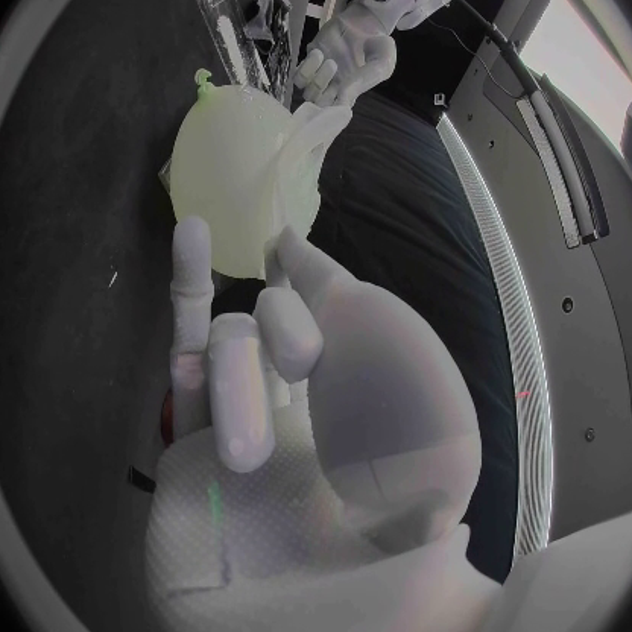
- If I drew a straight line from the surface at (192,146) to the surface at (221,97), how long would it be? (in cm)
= 4.0
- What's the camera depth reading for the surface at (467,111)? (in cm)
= 140.8
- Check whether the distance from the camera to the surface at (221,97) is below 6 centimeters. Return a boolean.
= false
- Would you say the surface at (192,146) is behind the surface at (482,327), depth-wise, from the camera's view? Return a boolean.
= false
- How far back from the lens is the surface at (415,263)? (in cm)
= 98.9
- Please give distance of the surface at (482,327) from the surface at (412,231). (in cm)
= 65.0
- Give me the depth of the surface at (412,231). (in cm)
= 105.5
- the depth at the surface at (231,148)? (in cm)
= 13.1
